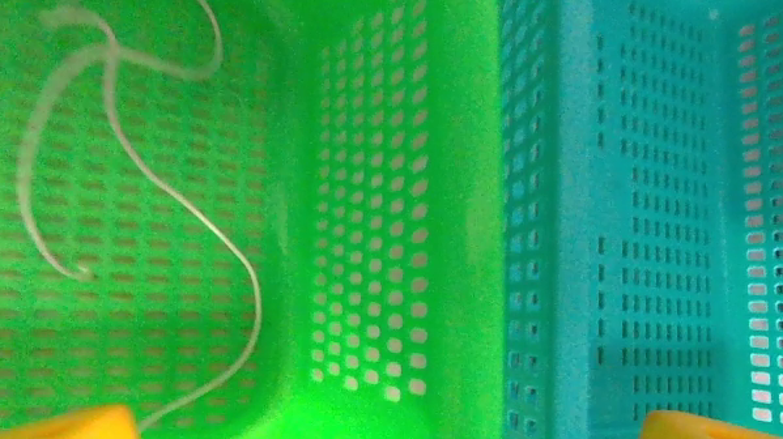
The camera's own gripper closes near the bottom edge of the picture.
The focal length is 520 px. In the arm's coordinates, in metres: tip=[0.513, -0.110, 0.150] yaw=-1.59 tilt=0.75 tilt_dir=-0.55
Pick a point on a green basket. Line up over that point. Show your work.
Green basket: pixel (367, 191)
Spot straight below the gripper: (253, 380)
Offset right in the picture ≈ 0.025 m
Offset up in the picture ≈ 0.067 m
Picture right, in the arm's axes = (cos(yaw), sin(yaw)) = (cos(-1.59), sin(-1.59)) = (-0.019, -1.000)
Picture up, in the arm's axes = (-sin(yaw), cos(yaw)) = (1.000, -0.019)
Move = offset right · picture right + offset up · picture up = 0.025 · (-0.019, -1.000) + 0.067 · (1.000, -0.019) = (0.067, -0.026) m
Goal = tip + move = (0.513, -0.110) + (0.067, -0.026) = (0.580, -0.136) m
Distance to move = √(0.067² + (-0.026)²) = 0.072 m
Lined up before moving (within 0.02 m)? 0.072 ≥ 0.02, so no
